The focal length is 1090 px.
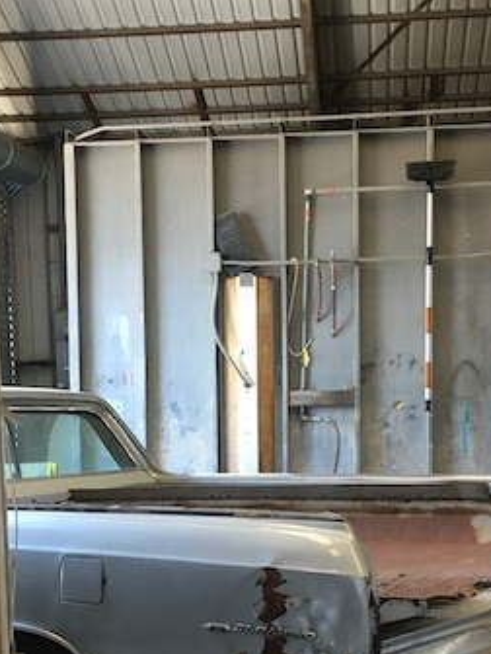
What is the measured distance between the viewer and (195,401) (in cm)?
876

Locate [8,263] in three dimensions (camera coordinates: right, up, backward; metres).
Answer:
(-2.26, 0.58, -10.62)

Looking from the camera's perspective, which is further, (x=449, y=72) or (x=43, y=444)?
(x=449, y=72)

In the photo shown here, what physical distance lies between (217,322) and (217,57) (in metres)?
2.42

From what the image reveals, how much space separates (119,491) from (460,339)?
426 centimetres

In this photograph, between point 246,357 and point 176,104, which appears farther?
point 176,104

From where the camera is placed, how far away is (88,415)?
5.61 meters

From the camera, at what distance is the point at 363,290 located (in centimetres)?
873

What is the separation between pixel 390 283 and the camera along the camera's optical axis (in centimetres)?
873

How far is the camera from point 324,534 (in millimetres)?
3164

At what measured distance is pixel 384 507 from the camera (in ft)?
15.8

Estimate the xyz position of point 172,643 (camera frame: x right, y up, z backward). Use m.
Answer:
(-0.23, -0.98, -3.29)

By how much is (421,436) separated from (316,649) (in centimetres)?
563

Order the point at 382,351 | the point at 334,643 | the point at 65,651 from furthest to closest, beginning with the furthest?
the point at 382,351
the point at 65,651
the point at 334,643

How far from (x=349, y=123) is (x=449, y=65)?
3.21 feet

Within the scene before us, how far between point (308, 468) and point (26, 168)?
3.86 meters

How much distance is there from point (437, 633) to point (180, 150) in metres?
6.15

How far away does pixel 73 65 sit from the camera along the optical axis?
32.2 feet

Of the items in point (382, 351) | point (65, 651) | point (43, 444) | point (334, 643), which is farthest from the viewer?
point (382, 351)

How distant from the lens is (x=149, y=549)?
3401 mm

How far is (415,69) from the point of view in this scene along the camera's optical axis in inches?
384

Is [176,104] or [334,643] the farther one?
[176,104]

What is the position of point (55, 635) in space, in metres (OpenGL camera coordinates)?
(-0.64, -1.03, -3.54)
